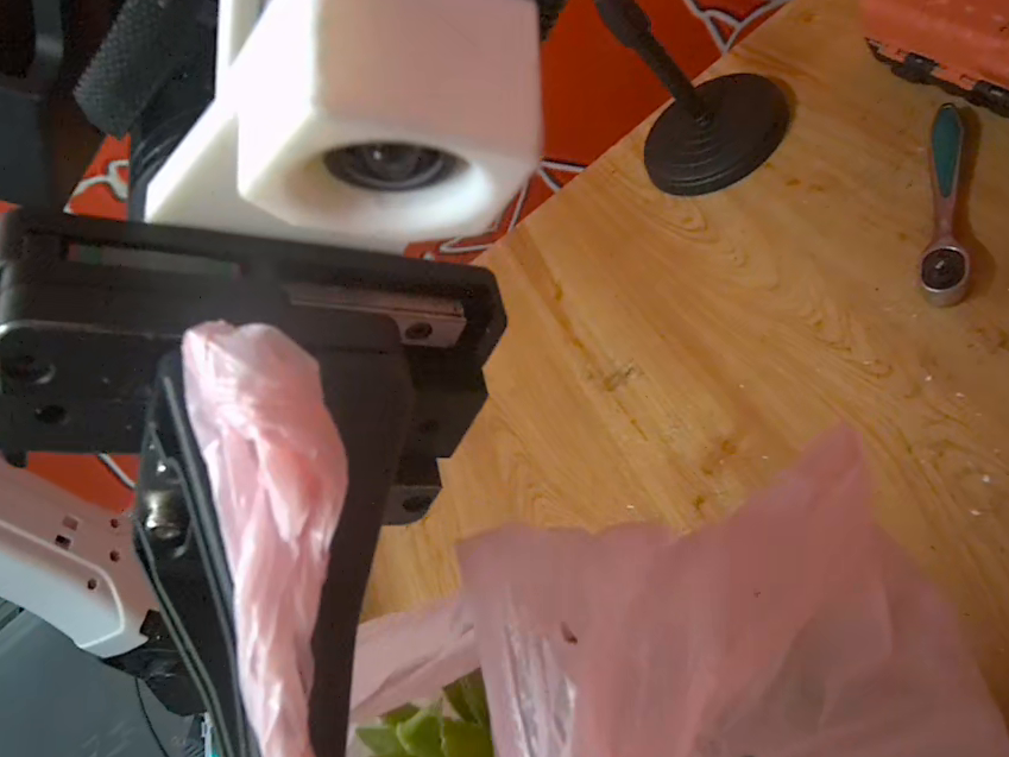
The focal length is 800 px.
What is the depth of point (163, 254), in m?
0.147
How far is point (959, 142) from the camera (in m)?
0.506
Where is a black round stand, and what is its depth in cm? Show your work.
Location: (704, 149)
Edges: (693, 98), (745, 176)
Apparent size = sqrt((745 - 693)**2 + (176 - 98)**2) = 94 px
True size ~ 7.5 cm
Distance = focal length * true size / apparent size = 800 * 7.5 / 94 = 63.8 cm
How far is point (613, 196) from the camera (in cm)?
68.5
